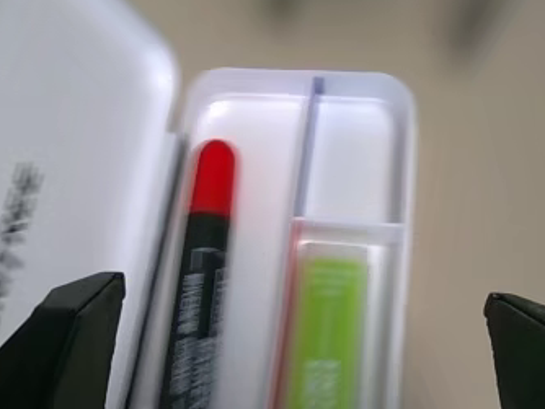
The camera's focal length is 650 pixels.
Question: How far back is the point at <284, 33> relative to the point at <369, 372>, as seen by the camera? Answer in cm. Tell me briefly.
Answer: Roughly 7.6 centimetres.

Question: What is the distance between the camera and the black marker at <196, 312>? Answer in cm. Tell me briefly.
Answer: Looks like 21.1 centimetres.

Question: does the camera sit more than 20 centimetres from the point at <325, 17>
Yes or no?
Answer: Yes

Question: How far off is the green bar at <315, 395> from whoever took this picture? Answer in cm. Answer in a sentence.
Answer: Its depth is about 19.6 centimetres.

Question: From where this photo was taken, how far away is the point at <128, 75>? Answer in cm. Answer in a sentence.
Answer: I'd say 23.7 centimetres.

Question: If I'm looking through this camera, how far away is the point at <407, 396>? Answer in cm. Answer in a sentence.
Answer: It's 20.3 centimetres away.

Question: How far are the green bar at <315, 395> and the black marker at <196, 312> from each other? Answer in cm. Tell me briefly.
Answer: Best guess: 4.8 centimetres.

